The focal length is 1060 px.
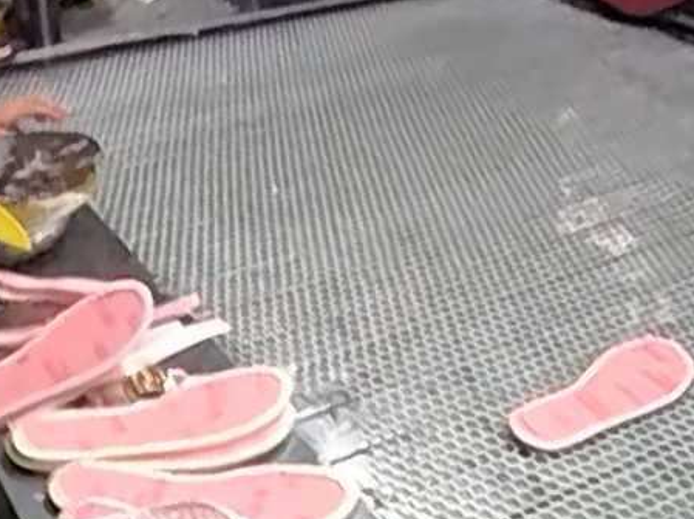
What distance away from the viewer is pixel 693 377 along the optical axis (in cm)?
105.3

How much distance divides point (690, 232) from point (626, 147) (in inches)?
9.56

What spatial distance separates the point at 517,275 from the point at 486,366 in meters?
0.206

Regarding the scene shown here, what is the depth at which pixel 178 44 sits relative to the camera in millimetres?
1853

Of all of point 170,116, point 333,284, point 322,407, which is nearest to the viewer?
point 322,407

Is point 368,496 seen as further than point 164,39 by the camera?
No

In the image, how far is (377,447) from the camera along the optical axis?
3.127 feet

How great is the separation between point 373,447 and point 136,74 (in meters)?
1.032

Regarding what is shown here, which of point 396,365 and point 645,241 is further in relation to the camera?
point 645,241

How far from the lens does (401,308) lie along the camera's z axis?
116.9 cm

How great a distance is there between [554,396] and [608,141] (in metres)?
0.633

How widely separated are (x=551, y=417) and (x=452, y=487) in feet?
0.448

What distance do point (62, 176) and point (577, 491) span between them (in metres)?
0.653

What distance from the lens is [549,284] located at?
48.62 inches

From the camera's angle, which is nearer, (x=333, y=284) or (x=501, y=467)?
(x=501, y=467)

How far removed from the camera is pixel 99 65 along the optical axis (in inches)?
70.50

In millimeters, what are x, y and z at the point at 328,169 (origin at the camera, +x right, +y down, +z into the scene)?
(-29, -138, 1618)

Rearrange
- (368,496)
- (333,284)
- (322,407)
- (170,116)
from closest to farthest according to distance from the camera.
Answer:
(368,496)
(322,407)
(333,284)
(170,116)

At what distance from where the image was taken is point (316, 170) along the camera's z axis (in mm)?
1613

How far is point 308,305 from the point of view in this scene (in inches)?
47.11

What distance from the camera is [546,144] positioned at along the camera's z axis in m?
1.613

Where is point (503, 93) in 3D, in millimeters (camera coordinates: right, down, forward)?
(261, -280, 1817)

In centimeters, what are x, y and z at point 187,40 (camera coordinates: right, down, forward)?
(-28.1, -38.6, 185.2)
